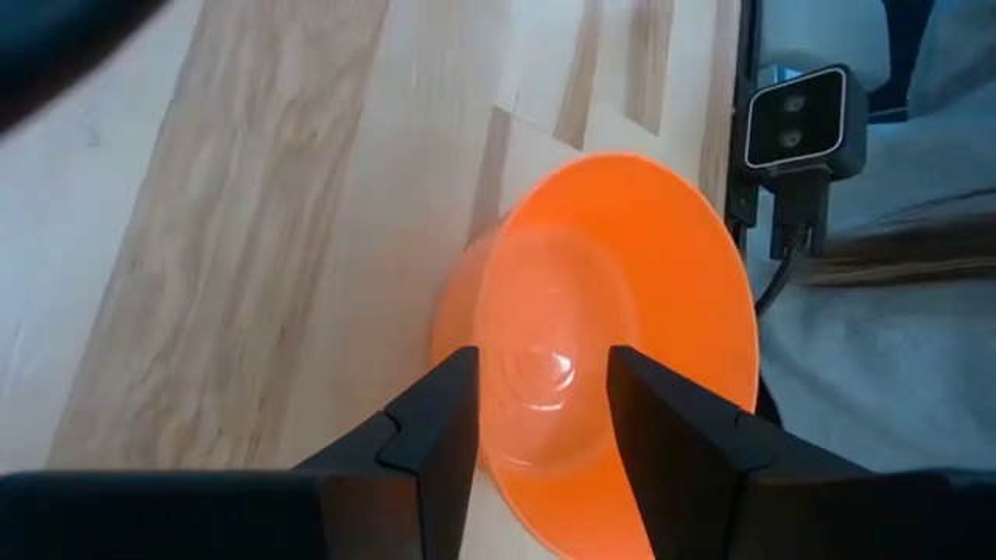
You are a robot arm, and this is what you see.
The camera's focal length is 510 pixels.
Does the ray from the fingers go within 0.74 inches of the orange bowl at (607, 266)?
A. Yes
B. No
B

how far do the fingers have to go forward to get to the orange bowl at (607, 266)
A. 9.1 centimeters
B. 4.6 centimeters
A

